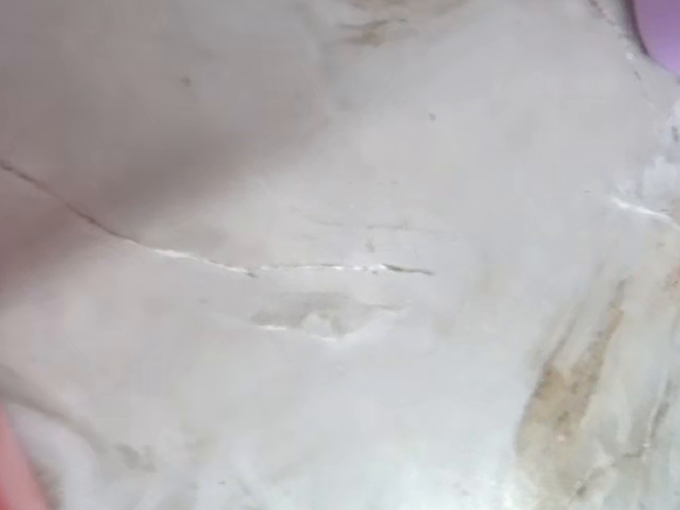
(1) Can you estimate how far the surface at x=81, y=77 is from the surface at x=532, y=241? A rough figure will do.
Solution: 5 inches
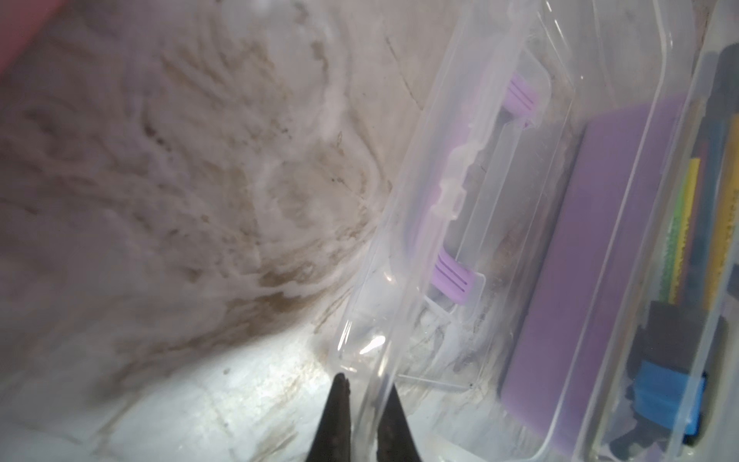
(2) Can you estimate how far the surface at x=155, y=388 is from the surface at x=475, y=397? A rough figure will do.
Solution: 8 inches
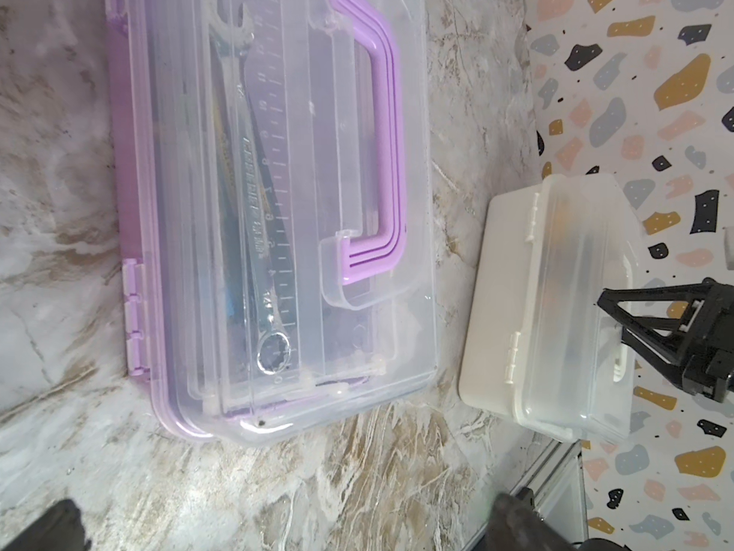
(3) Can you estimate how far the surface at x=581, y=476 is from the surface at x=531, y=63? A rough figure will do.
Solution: 26 inches
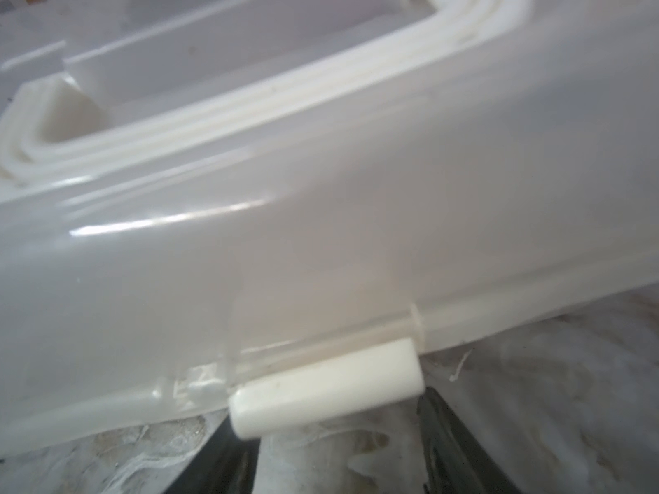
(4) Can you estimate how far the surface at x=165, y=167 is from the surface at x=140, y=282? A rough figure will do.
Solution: 1 inch
